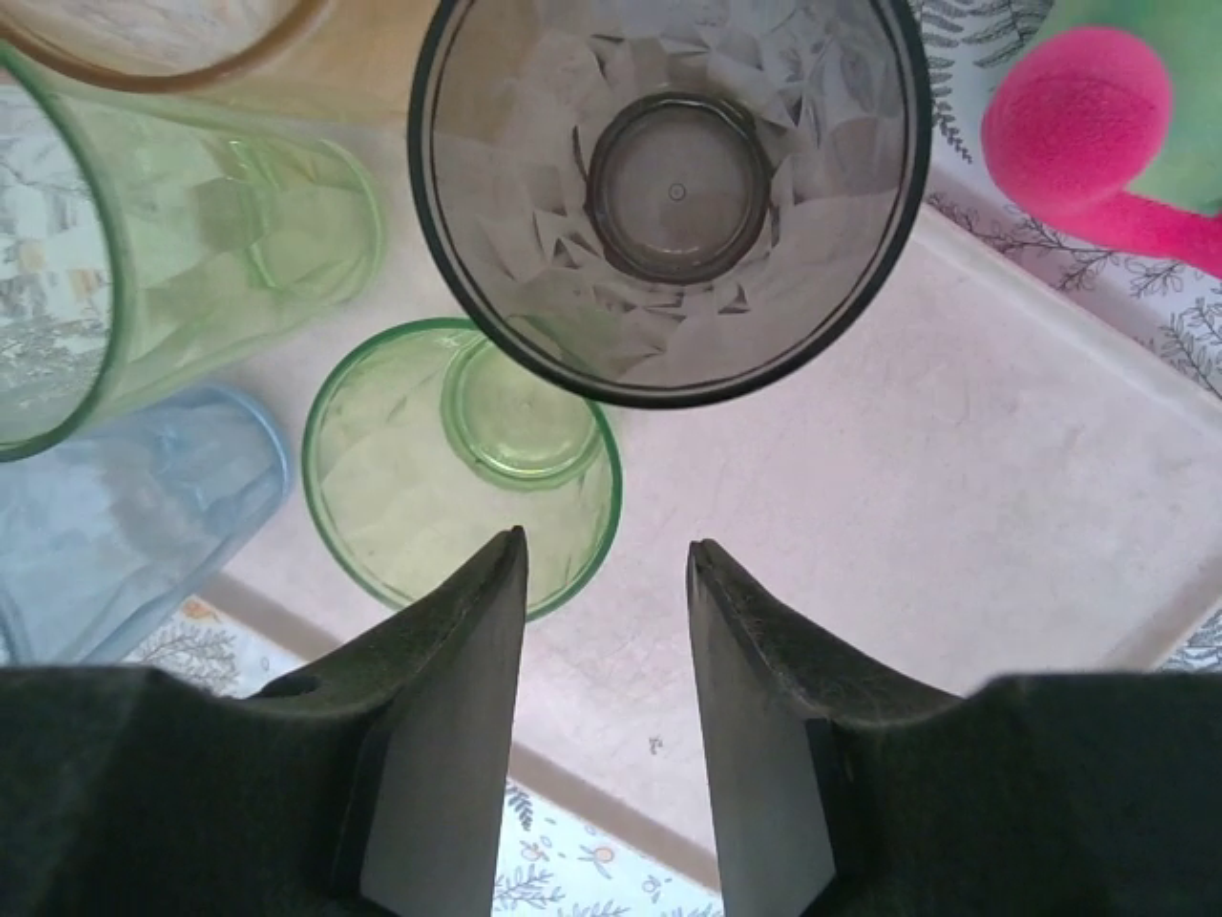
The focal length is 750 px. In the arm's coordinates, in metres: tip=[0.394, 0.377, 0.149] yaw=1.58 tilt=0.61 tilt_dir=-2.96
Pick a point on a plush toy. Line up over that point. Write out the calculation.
Plush toy: at (1104, 115)
Going straight down, the gripper lands at: (654, 416)
Offset right in the picture ≈ 0.105 m
Offset up in the picture ≈ 0.088 m
Picture right, in the arm's axes = (cos(yaw), sin(yaw)) = (cos(1.58), sin(1.58)) = (-0.009, 1.000)
Picture up, in the arm's axes = (-sin(yaw), cos(yaw)) = (-1.000, -0.009)
Move = offset right × picture right + offset up × picture up = 0.105 × (-0.009, 1.000) + 0.088 × (-1.000, -0.009) = (-0.089, 0.104) m
Goal = tip + move = (0.394, 0.377) + (-0.089, 0.104) = (0.305, 0.481) m
Length of the move = √((-0.089)² + 0.104²) = 0.137 m
Lined up already (within 0.02 m)? 0.137 ≥ 0.02, so no
